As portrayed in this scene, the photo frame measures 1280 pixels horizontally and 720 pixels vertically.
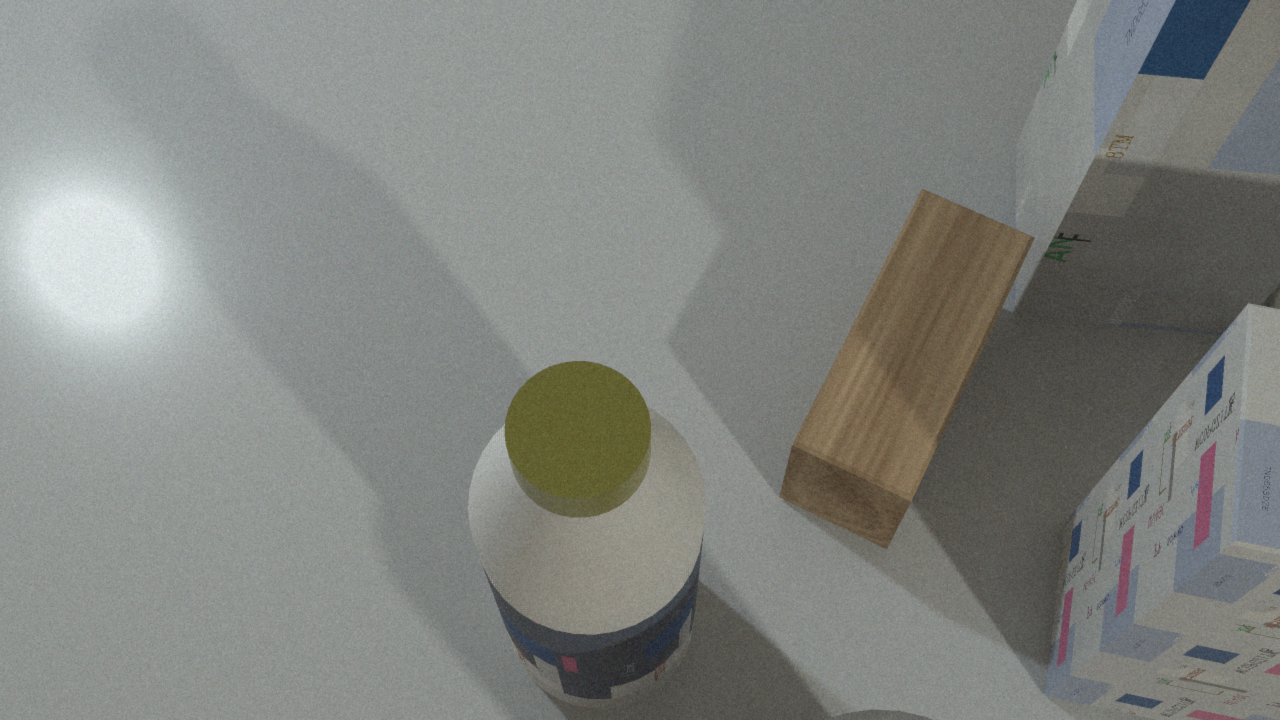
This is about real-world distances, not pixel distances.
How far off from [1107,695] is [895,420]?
9.8cm

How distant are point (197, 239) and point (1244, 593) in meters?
0.343

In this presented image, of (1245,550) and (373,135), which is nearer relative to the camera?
(1245,550)

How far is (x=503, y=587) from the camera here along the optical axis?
1.169 feet

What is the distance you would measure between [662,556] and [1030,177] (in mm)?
216

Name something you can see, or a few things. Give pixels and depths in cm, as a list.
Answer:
- bottle [590,535]: 33.3 cm

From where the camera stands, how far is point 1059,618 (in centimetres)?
45.6

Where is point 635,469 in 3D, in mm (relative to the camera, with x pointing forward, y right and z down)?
(315, -1, 22)

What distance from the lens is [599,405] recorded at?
1.050ft

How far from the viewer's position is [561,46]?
545 millimetres

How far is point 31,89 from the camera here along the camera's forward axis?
53.9 cm

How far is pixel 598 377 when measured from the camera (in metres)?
0.322

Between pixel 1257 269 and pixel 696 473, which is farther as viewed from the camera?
pixel 1257 269

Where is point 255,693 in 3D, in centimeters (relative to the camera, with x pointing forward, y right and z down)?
(45.8, -11.3, 9.8)

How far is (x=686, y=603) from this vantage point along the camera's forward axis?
15.57 inches

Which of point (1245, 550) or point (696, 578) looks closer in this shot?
point (1245, 550)

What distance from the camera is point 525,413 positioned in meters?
0.319

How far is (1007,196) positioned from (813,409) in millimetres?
130
